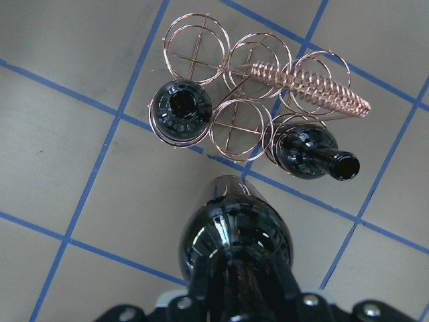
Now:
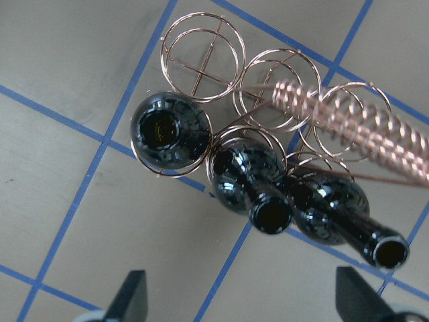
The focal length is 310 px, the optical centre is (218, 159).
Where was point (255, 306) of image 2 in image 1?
hidden
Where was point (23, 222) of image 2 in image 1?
[52, 187]
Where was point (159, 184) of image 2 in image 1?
[165, 150]
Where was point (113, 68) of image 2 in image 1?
[122, 52]
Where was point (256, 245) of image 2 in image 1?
hidden
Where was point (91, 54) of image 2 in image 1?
[103, 41]
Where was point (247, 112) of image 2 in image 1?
[236, 87]
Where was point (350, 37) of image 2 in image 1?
[318, 19]
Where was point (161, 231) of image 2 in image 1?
[169, 189]
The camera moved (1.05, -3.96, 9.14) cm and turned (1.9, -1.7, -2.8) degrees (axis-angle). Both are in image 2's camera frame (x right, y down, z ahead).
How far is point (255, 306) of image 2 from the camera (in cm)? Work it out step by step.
Match in image 1: hidden, so can't triangulate
Estimated depth ~ 47.8 cm
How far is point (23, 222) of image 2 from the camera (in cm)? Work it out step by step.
Match in image 1: (52, 187)
Lens distortion: small
With the camera's turn undone = (52, 187) rotated by (-1.9, 1.7, 2.8) degrees = (62, 189)
Disparity in x = 62 - 23 = 39 px
Pixels from centre = 62 - 218 = -156 px
Depth = (focal length * move right - pixels from centre * move ahead) / disparity = (310 * 1.05 - (-156) * 9.14) / 39 = (325.5 - (-1425.84)) / 39 = 1751.34 / 39 = 44.9 cm
